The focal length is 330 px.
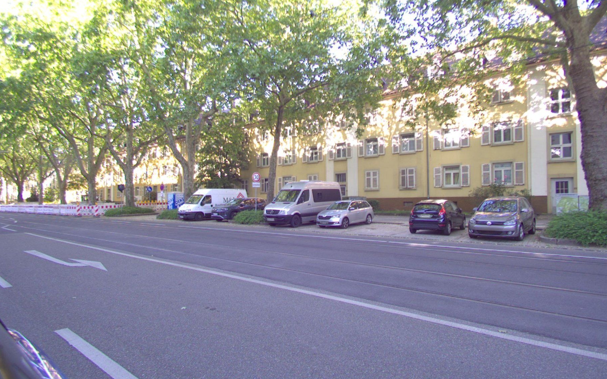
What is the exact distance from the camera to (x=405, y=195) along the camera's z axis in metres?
28.2

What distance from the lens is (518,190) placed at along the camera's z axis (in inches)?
912

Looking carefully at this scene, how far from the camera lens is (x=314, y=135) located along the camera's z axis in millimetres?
34302

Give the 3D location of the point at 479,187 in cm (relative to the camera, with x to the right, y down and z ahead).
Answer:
(1305, -11, 2467)

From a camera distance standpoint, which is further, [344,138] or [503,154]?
[344,138]

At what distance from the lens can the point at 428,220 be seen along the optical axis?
14.0 m

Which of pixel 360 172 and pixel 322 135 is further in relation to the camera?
pixel 322 135

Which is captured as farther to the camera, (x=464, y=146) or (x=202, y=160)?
(x=202, y=160)

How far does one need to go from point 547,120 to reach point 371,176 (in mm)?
13266

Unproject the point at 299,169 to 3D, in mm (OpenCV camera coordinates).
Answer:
(-382, -2022, 35484)

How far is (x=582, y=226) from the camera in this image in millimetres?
10975

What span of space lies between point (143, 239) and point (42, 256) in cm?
389

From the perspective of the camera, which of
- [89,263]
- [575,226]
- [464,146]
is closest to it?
[89,263]

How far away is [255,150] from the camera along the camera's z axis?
3983 cm

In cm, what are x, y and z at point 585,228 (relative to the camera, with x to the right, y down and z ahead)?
(929, 125, 1098)

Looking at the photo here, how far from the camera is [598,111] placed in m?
11.7

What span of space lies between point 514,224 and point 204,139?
35.1 meters

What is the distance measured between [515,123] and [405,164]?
826 centimetres

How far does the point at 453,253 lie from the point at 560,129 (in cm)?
1903

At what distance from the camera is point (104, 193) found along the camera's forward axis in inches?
2589

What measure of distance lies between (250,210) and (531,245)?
17.4 meters

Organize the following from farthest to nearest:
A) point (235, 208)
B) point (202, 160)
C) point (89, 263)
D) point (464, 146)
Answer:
1. point (202, 160)
2. point (464, 146)
3. point (235, 208)
4. point (89, 263)

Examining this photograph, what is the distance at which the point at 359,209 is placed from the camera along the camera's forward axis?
19.1 m
